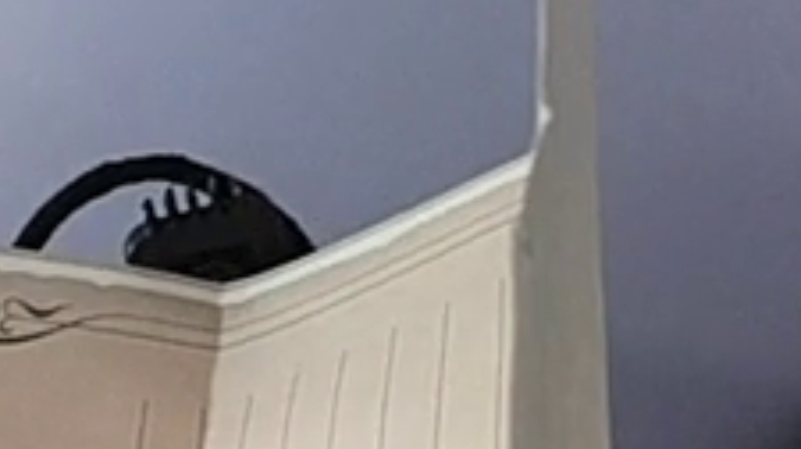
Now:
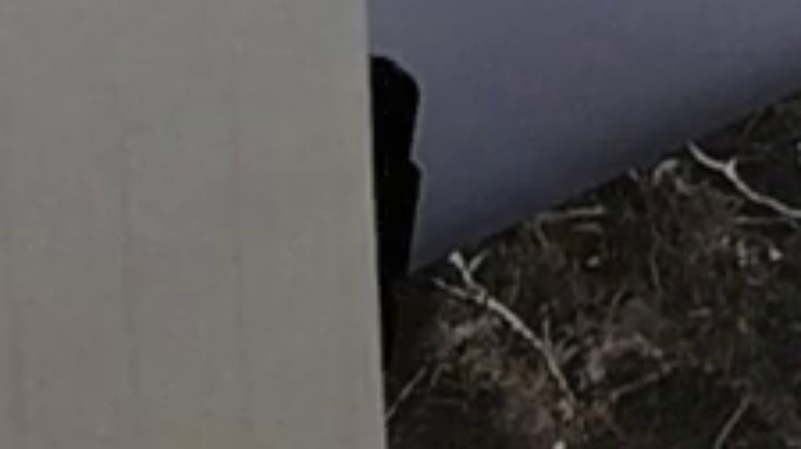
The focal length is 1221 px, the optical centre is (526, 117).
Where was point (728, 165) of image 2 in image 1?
out of view
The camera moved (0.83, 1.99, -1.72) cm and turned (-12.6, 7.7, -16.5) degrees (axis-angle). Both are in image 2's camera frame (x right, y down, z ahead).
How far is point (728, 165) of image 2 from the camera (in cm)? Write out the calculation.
In image 1: out of view, so can't triangulate
Estimated depth: about 72.9 cm
